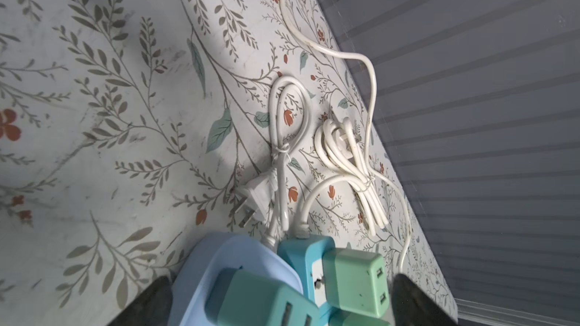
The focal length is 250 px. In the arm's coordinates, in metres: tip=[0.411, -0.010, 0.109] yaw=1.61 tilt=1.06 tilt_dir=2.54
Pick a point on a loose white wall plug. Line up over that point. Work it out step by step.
Loose white wall plug: at (259, 194)
Where the gripper would land: (189, 272)
Error right in the image: about 0.055 m
Error up in the image: about 0.046 m
Image right, in the arm's axes = (cos(yaw), sin(yaw)) = (cos(1.61), sin(1.61)) = (-0.039, 0.999)
Image up, in the arm's axes = (-sin(yaw), cos(yaw)) = (-0.999, -0.039)
Move = error right * image right + error up * image up = 0.055 * (-0.039, 0.999) + 0.046 * (-0.999, -0.039) = (-0.048, 0.053) m
Target = tip + move = (0.411, -0.010) + (-0.048, 0.053) = (0.363, 0.043) m
Length of the move = sqrt((-0.048)^2 + 0.053^2) = 0.072 m
Lined up before moving (within 0.02 m)? 0.072 >= 0.02, so no
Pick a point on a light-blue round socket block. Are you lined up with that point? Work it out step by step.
Light-blue round socket block: at (195, 282)
Where the gripper would land: (189, 272)
Error right in the image: about 0.003 m
Error up in the image: about -0.004 m
Image right, in the arm's axes = (cos(yaw), sin(yaw)) = (cos(1.61), sin(1.61)) = (-0.039, 0.999)
Image up, in the arm's axes = (-sin(yaw), cos(yaw)) = (-0.999, -0.039)
Move = error right * image right + error up * image up = 0.003 * (-0.039, 0.999) + (-0.004) * (-0.999, -0.039) = (0.004, 0.003) m
Target = tip + move = (0.411, -0.010) + (0.004, 0.003) = (0.415, -0.007) m
Length of the move = sqrt(0.004^2 + 0.003^2) = 0.005 m
Lined up (within 0.02 m)? 0.005 < 0.02, so yes
